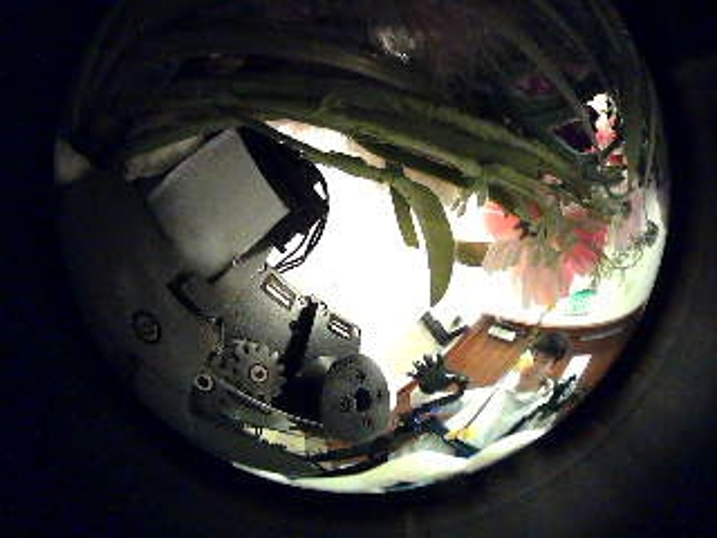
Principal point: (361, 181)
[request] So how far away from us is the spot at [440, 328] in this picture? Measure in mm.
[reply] 1039 mm
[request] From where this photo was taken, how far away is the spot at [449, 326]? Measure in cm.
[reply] 109.7 cm
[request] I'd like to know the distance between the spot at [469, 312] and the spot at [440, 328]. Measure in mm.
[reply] 376 mm
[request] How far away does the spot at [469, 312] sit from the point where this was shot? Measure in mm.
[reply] 1151 mm
